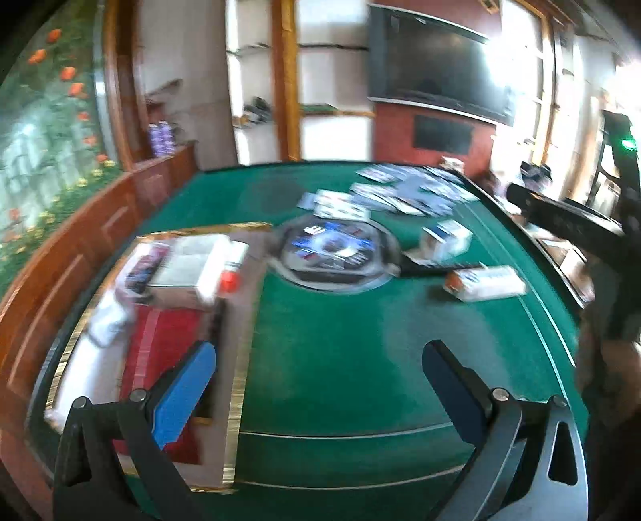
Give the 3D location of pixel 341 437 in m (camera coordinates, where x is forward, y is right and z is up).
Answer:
(0.163, 0.017, -0.134)

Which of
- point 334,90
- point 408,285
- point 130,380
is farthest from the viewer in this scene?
point 334,90

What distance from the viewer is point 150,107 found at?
102.8 cm

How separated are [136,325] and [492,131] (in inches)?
88.54

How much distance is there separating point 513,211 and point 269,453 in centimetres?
192.9

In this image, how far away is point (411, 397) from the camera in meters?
0.186

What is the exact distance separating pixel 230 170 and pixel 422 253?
0.595 metres

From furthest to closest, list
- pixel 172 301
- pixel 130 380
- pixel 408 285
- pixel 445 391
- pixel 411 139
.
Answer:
pixel 411 139, pixel 408 285, pixel 172 301, pixel 130 380, pixel 445 391

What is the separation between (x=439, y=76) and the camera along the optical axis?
1.060 metres

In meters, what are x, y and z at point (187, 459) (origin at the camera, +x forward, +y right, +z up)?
(0.131, -0.105, -0.152)

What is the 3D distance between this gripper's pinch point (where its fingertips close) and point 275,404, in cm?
10.5

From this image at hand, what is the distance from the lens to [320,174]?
1.930 ft

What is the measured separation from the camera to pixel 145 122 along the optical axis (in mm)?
1014

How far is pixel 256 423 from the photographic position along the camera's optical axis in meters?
0.173

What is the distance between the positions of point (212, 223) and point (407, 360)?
39.0 cm

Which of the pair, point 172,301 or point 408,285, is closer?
point 172,301

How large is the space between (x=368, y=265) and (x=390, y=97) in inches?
55.51

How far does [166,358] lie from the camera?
184 mm

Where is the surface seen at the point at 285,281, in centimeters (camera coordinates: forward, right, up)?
(30.1, -4.1, -1.5)

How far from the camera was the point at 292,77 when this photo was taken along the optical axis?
3.755 ft

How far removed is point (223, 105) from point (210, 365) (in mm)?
1766

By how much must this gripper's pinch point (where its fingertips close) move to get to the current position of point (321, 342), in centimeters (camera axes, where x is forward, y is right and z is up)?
(10.4, 0.2, -3.7)

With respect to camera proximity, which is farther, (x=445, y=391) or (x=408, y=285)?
(x=408, y=285)

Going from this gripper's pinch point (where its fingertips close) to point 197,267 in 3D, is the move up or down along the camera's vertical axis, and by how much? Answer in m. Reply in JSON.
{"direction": "up", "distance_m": 0.037}

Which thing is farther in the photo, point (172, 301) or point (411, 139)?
point (411, 139)

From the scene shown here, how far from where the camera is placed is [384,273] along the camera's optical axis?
1.007 ft

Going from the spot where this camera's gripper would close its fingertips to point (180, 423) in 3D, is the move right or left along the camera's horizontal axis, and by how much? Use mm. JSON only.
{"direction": "left", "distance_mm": 50}
